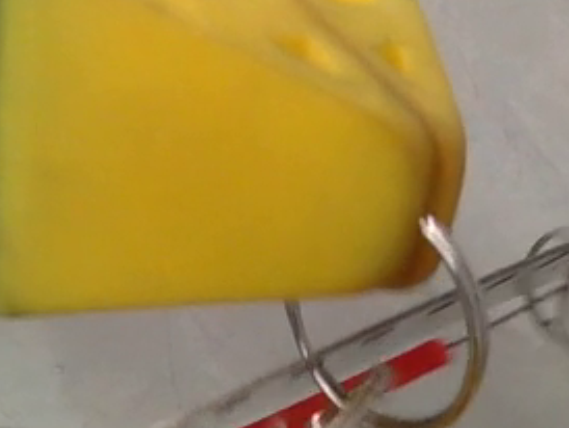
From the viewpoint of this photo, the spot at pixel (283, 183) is 6.5 cm away.
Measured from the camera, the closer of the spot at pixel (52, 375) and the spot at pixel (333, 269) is the spot at pixel (333, 269).
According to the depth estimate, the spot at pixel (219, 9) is 6.5 cm from the camera.
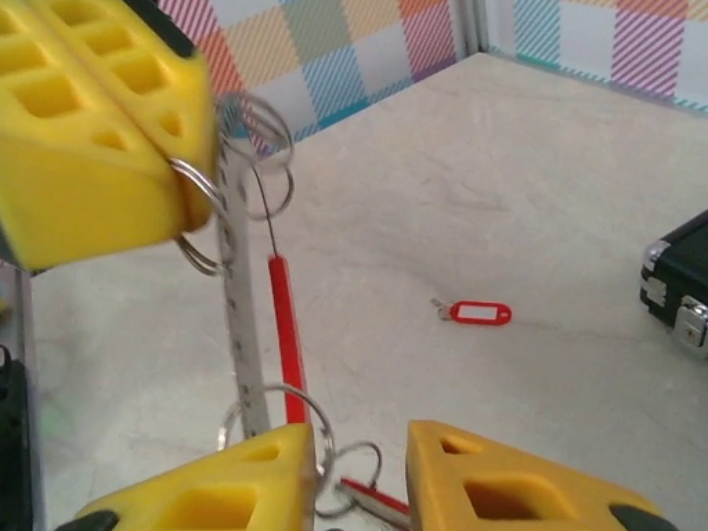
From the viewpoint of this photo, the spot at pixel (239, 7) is 68.1 cm away.
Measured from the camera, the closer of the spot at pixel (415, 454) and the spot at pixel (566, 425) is the spot at pixel (415, 454).
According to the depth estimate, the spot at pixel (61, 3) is 11.3 cm from the camera.
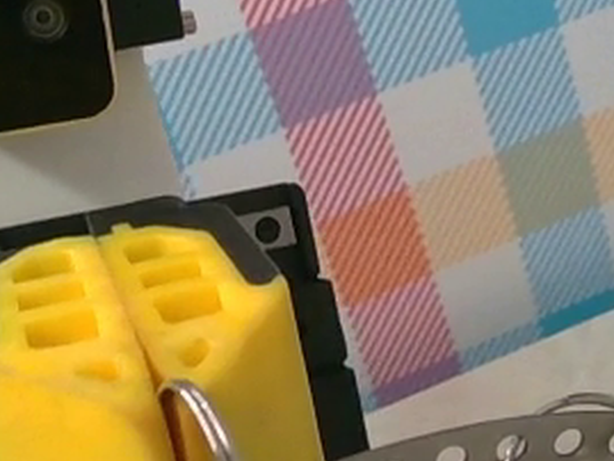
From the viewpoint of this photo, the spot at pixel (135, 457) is 10.6 cm away.
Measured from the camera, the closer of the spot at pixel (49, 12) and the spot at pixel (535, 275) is the spot at pixel (49, 12).
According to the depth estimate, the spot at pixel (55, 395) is 11.0 cm from the camera.
